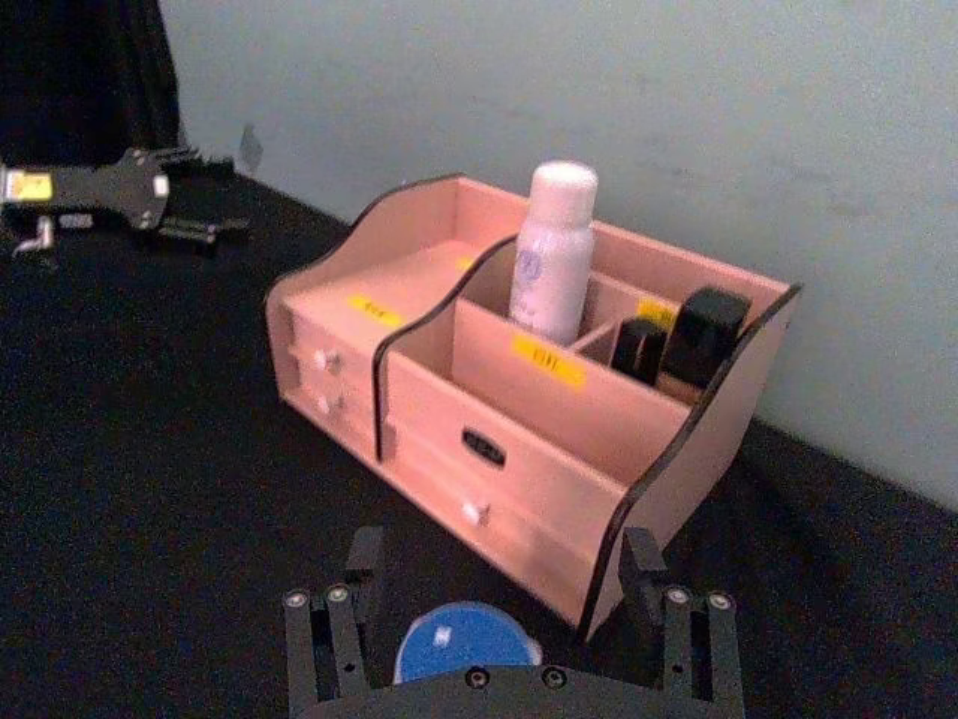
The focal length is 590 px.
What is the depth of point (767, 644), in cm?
29.6
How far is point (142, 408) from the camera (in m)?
0.425
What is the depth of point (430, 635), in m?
0.231
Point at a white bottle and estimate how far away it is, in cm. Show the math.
Position in the image: (554, 253)
Edge pixels: (541, 334), (568, 162)
Size in pixels = sqrt((568 - 541)**2 + (334 - 162)**2) = 174 px
Physical size ~ 9.7 cm
Depth = focal length * physical size / size in pixels = 590 * 9.7 / 174 = 32.9 cm
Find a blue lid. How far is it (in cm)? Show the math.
Position in the image: (464, 635)
Edge pixels: (401, 646), (521, 630)
Size in pixels = sqrt((521 - 401)**2 + (646 - 630)**2) = 121 px
Physical size ~ 4.8 cm
Depth = focal length * physical size / size in pixels = 590 * 4.8 / 121 = 23.4 cm
